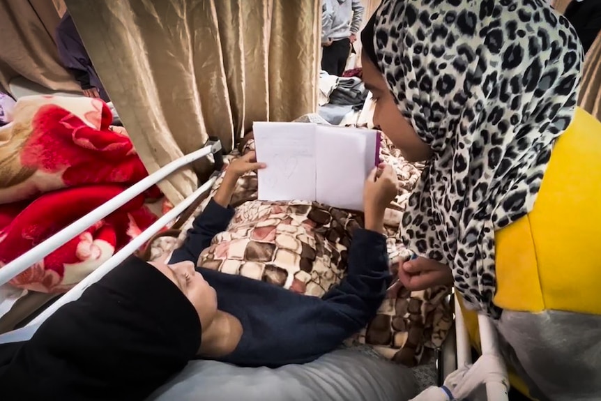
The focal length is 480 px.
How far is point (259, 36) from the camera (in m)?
1.478
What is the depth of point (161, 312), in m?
0.825
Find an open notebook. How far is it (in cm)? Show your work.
Location: (314, 162)
Edge pixels: (257, 158), (377, 164)
Apparent size = sqrt((377 - 257)**2 + (164 - 158)**2) = 120 px
True size ~ 30.6 cm
Distance from the camera = focal length * true size / apparent size = 480 * 30.6 / 120 = 122.4 cm
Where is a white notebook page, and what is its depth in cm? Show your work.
Location: (343, 165)
Edge pixels: (339, 207), (347, 128)
Apparent size = sqrt((347 - 339)**2 + (207 - 128)**2) = 79 px
True size ~ 19.3 cm
Distance from the camera = focal length * true size / apparent size = 480 * 19.3 / 79 = 117.3 cm
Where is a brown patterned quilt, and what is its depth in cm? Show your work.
Location: (322, 258)
Edge pixels: (209, 195), (450, 325)
Apparent size = sqrt((450 - 209)**2 + (325 - 195)**2) = 274 px
True size ~ 64.5 cm
Distance from the camera = focal length * true size / apparent size = 480 * 64.5 / 274 = 113.0 cm
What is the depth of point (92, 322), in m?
0.767
